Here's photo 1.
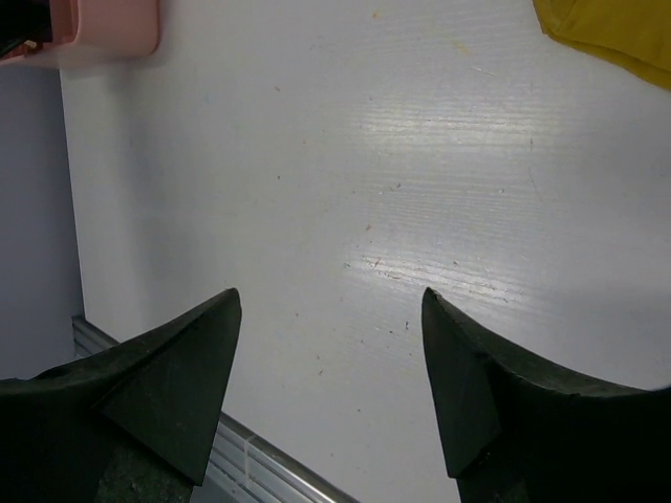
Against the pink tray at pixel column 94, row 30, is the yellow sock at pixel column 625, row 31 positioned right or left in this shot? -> right
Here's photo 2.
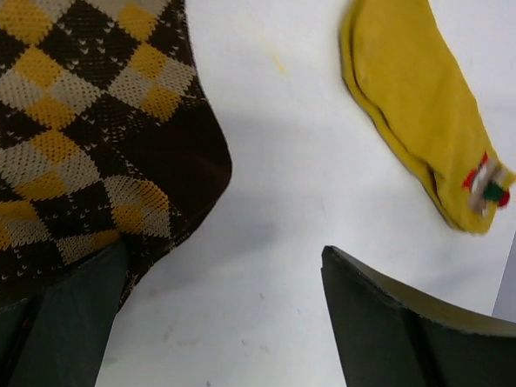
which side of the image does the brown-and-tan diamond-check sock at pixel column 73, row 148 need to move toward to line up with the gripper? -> right
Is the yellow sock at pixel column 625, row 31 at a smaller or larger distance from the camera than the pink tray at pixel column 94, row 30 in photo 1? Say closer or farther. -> closer
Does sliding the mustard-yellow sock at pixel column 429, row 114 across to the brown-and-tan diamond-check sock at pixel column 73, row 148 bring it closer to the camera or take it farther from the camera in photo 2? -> closer
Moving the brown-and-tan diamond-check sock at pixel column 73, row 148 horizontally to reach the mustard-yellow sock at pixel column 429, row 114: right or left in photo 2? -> right
